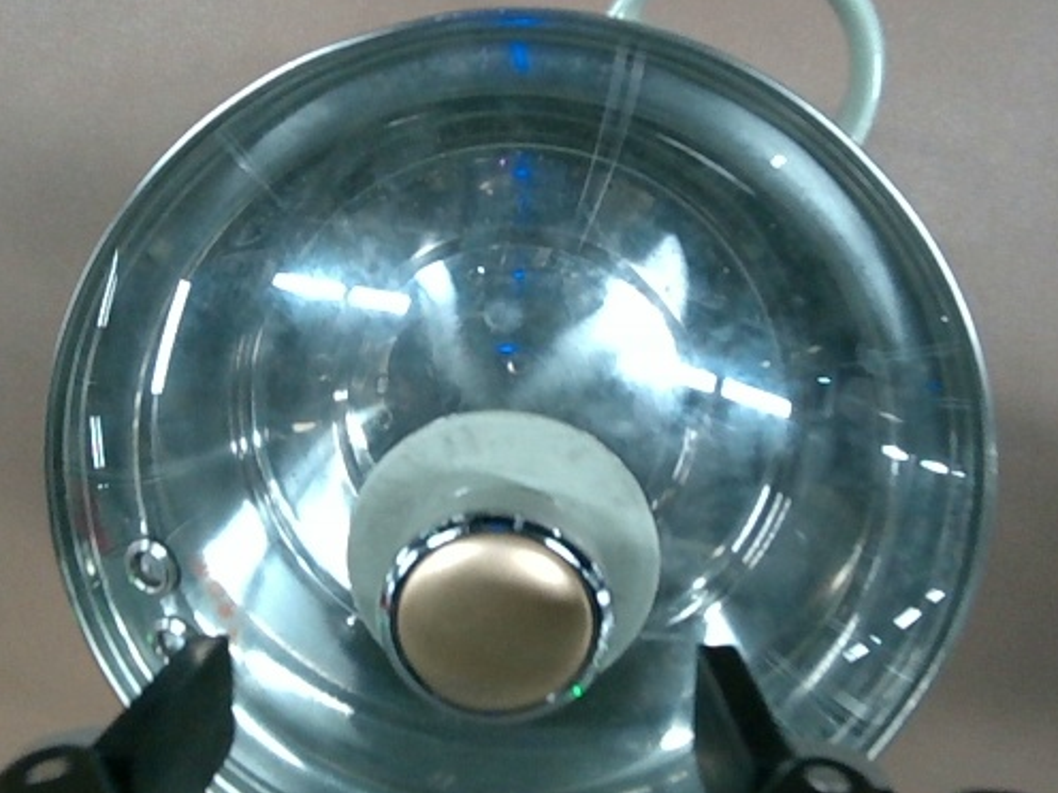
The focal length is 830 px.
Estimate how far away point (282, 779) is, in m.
0.236
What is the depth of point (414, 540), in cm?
15.6
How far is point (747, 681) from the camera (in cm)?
13.5
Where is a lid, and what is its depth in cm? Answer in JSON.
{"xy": [792, 342], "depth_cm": 23.0}
